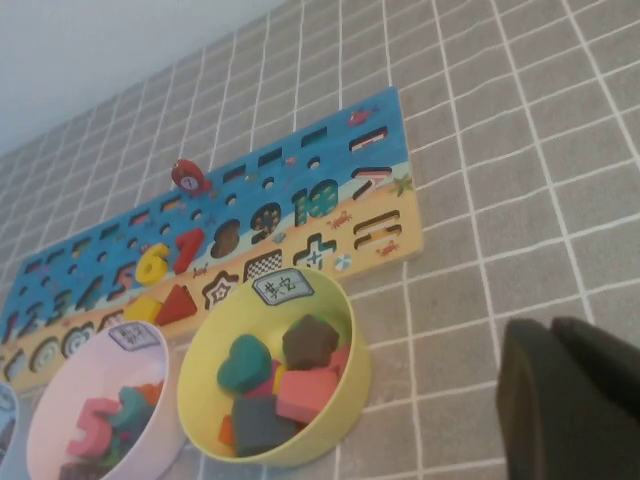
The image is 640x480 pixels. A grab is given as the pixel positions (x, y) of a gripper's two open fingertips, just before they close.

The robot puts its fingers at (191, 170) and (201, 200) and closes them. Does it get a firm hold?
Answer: Yes

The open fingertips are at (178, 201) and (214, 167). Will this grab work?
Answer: Yes

